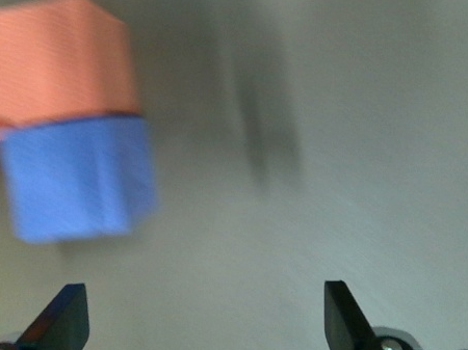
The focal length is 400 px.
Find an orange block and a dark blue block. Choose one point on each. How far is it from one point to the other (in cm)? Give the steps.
Orange block: pixel (49, 60), depth: about 19.9 cm
Dark blue block: pixel (79, 175), depth: about 20.3 cm
Offset across the image: about 5.9 cm
Depth offset = 20.3 - 19.9 = 0.4 cm
Distance = sqrt(offset across the image^2 + depth offset^2) = sqrt(5.9^2 + 0.4^2) = 5.9 cm
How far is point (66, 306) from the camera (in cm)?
13.0
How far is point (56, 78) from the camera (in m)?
0.199
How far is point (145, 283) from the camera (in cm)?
26.6
